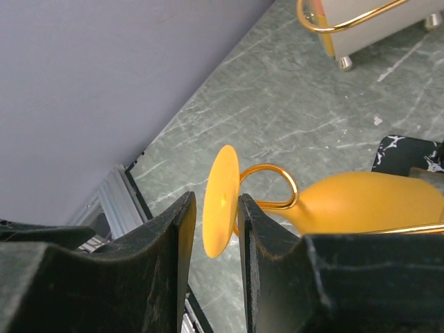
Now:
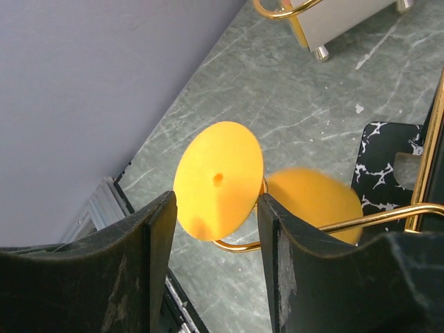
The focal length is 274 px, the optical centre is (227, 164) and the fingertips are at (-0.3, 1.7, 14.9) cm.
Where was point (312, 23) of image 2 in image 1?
[342, 34]
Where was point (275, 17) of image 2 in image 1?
[316, 30]
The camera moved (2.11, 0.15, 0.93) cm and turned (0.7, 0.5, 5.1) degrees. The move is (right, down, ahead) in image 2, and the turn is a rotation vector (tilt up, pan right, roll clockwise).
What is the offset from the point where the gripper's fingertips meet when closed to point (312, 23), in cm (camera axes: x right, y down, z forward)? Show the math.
In image 1: (342, 34)
Lens distortion: small
Corrected for the turn = (342, 34) rotated by (-0.7, -0.5, -5.1) degrees = (327, 29)
Parallax in x = 327 - 312 = 15 px
Pixels from centre = 327 - 227 = 100 px
Depth = (focal length * move right - pixels from centre * move ahead) / parallax = (274 * 2.11 - 100 * 0.93) / 15 = (578.14 - 93) / 15 = 485.14 / 15 = 32.3 cm
Right of the camera: about 10.2 cm
Down from the camera: about -16.8 cm
From the fingertips = (right, down, depth) - fingertips = (10.2, -16.8, 32.3) - (-0.3, 1.7, 14.9) = (10.5, -18.5, 17.4) cm
Between the fingers? no
